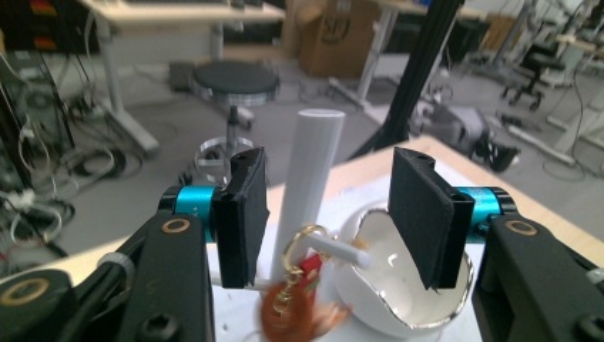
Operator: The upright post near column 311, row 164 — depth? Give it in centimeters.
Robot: 14.4 cm
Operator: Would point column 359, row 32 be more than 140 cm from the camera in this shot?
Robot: yes
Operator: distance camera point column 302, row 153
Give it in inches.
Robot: 5.6 in
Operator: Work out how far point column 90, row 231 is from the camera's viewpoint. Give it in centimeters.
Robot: 110.2 cm
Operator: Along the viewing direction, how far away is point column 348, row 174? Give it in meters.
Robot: 0.567 m
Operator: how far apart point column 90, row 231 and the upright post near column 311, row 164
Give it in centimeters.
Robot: 124.5 cm
